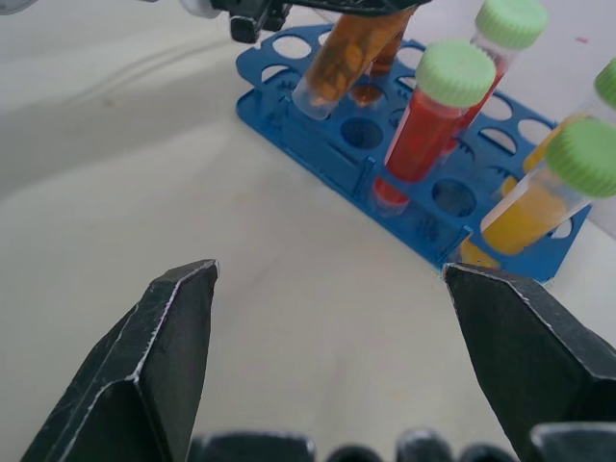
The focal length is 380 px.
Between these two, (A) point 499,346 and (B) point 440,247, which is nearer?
(A) point 499,346

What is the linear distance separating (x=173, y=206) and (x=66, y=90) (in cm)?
13.4

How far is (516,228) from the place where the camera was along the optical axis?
7.96 inches

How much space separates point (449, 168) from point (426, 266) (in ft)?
0.220

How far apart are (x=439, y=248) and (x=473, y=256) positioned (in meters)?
0.024

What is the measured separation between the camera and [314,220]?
26.4cm

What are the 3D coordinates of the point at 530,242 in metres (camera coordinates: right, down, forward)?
(0.126, 0.006, 0.208)

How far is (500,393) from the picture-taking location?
0.076 meters

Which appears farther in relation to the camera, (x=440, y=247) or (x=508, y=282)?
(x=440, y=247)

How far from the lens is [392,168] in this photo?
237 millimetres

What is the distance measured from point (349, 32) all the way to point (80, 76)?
0.219 m

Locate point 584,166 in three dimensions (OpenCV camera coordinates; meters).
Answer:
(0.119, -0.027, 0.159)

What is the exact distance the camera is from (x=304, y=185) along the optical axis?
0.911 feet

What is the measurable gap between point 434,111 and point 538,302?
0.143m

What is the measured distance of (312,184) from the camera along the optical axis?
0.279 m

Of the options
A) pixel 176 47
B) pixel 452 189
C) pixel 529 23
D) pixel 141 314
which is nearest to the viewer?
pixel 141 314

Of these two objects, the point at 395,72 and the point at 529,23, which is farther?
the point at 395,72

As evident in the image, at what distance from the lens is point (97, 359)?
0.197 feet

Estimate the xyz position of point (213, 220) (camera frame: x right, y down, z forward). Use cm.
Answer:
(-5.9, -0.6, 25.0)

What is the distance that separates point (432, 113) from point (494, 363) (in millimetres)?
145

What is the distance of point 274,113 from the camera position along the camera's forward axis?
0.278m

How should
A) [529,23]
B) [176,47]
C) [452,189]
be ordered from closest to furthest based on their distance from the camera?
1. [529,23]
2. [452,189]
3. [176,47]

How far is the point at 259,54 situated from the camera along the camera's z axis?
0.892 ft
